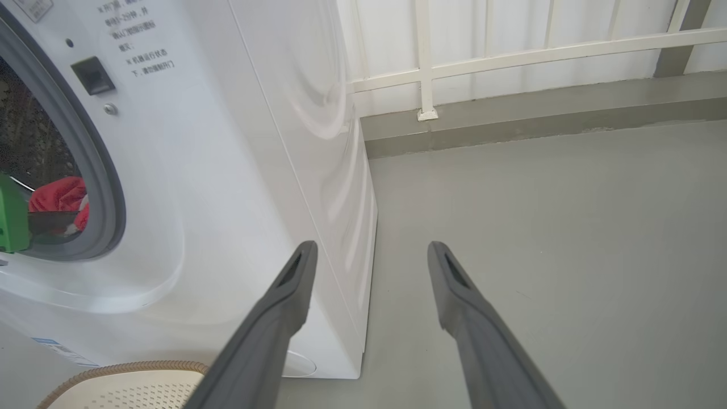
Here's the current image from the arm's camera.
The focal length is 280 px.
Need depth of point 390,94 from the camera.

109.0 cm or so.

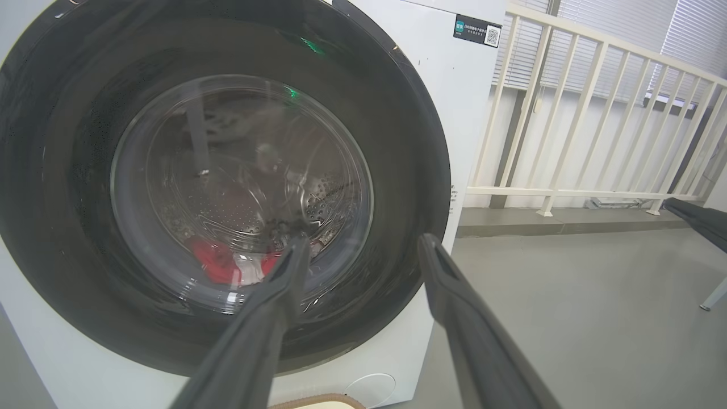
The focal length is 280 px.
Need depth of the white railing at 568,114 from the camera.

149.7 cm or so.

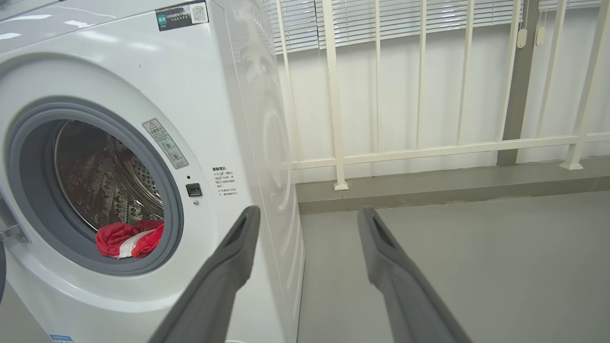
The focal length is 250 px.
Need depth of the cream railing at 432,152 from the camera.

126.9 cm or so.

